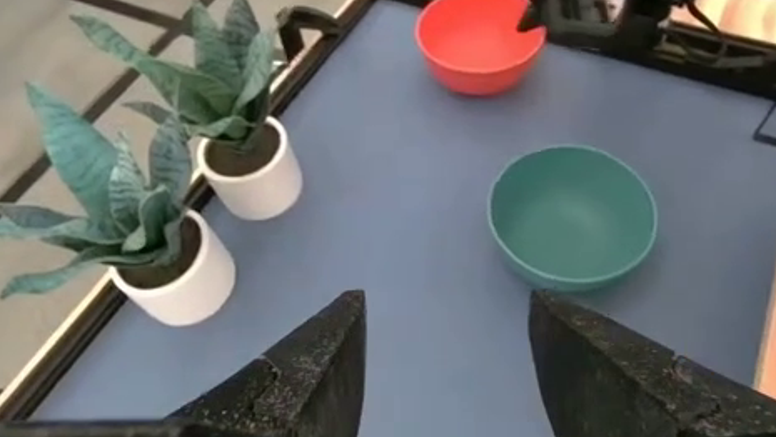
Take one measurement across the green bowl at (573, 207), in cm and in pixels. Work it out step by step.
Real size ≈ 14.6 cm
Opposite edges: (505, 255), (638, 176)
Apparent size = sqrt((638 - 505)^2 + (255 - 176)^2) = 155 px
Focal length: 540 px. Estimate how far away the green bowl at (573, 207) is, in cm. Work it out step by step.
Depth = focal length * real size / apparent size = 540 * 14.6 / 155 = 50.9 cm
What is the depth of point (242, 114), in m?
0.513
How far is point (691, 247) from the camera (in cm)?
53.8
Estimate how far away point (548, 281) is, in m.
0.477
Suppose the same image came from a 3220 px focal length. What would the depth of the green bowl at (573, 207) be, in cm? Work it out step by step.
Depth = focal length * real size / apparent size = 3220 * 14.6 / 155 = 303.3 cm
